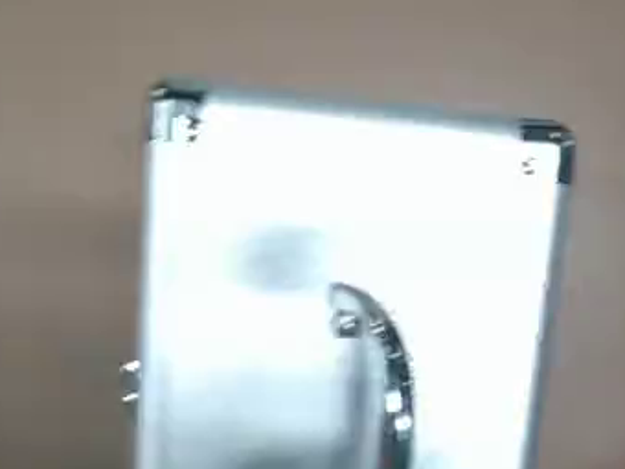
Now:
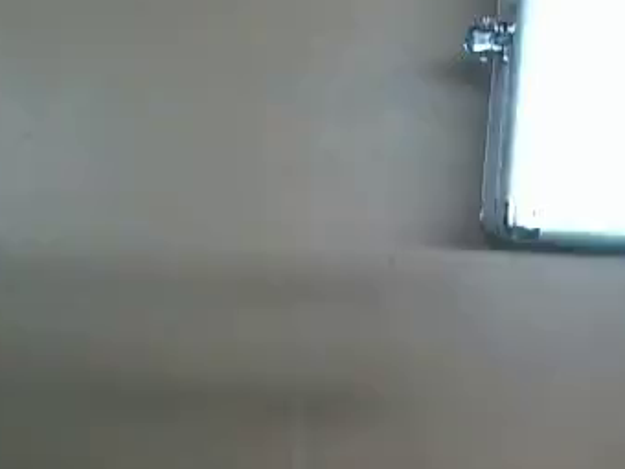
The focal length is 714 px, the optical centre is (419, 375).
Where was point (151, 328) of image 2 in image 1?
out of view
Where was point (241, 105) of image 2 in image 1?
out of view
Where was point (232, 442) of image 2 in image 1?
out of view
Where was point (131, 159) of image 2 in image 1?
out of view
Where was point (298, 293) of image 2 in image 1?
out of view
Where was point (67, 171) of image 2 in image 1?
out of view
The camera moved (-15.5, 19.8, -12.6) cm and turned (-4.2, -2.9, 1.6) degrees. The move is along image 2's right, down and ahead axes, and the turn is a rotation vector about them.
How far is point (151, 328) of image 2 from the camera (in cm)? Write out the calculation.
Same point in image 1: out of view, so can't triangulate
Estimated depth ~ 59.4 cm
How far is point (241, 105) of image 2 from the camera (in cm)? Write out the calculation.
Same point in image 1: out of view, so can't triangulate
Estimated depth ~ 55.5 cm
